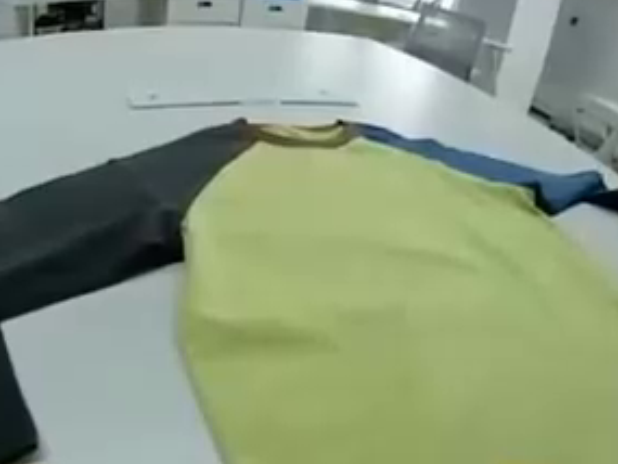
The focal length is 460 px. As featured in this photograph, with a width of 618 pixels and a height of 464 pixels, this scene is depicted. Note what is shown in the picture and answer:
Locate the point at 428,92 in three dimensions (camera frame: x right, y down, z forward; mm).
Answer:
(215, -252, 775)

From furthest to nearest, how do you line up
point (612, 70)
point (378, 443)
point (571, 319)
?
point (612, 70) → point (571, 319) → point (378, 443)

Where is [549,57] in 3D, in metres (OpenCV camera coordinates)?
(2.802, -2.074, 4.509)

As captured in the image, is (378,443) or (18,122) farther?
(18,122)

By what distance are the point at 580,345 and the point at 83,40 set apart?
0.941 meters

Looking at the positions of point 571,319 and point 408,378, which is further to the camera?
point 571,319

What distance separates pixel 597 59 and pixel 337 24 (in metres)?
3.122

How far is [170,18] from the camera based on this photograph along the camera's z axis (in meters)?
2.135

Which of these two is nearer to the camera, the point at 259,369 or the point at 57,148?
the point at 259,369

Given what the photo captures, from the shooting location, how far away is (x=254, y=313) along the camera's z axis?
9.09 inches

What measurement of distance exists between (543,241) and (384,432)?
267 mm

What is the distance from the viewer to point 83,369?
18.3cm

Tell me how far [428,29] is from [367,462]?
119.72 inches

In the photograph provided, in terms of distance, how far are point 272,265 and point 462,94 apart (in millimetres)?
715

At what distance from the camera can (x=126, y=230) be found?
26.5 cm

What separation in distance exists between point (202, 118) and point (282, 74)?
0.254m

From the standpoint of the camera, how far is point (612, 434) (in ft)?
0.658

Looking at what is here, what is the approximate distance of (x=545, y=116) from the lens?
15.381 ft

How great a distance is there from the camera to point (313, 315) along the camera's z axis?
0.787 ft

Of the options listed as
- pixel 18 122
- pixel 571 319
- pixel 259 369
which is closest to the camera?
pixel 259 369

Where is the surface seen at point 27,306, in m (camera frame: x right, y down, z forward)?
(-0.148, 0.036, 0.206)

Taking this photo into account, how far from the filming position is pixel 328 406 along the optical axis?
192 mm

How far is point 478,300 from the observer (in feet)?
0.918
